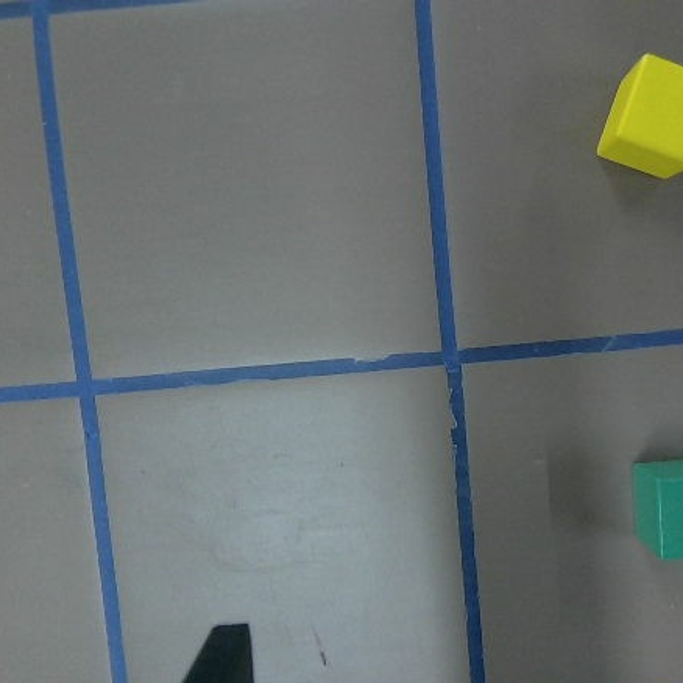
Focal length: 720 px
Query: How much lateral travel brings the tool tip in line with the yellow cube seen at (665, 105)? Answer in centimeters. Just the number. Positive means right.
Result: +13.3
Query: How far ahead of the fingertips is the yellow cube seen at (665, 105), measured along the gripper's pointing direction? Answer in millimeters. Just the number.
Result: 271
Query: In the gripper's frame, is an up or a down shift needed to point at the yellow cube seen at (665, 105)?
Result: up
